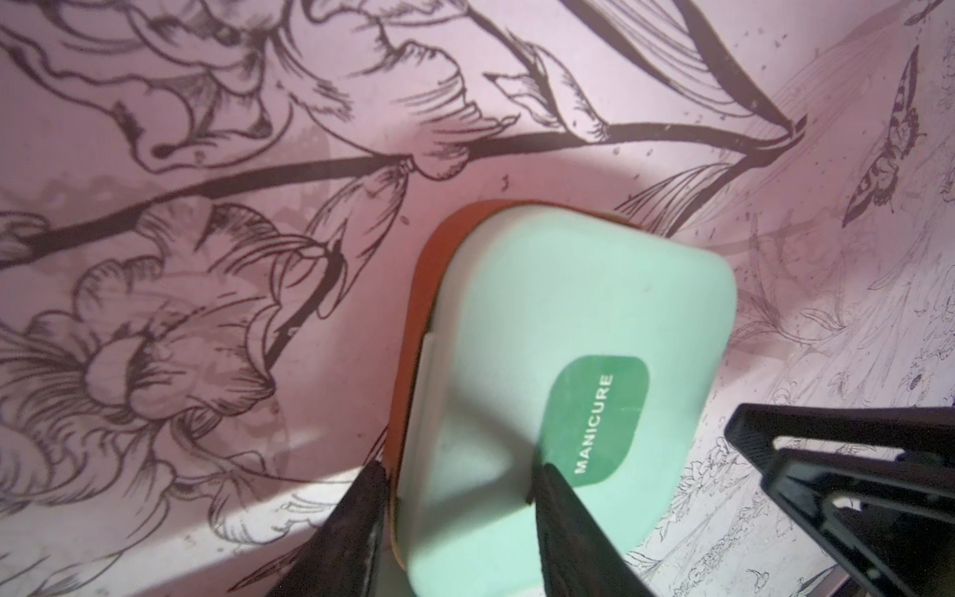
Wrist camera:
Q: What lateral and vertical jog brings the TCP onto the line toward the green MANICURE label (cm)? Format: JSON Use signs: + is left and up.
A: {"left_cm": -3.9, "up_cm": 2.1}
Q: How far back from the lens is the green MANICURE label (cm)? Format: JSON
A: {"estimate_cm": 9.5}
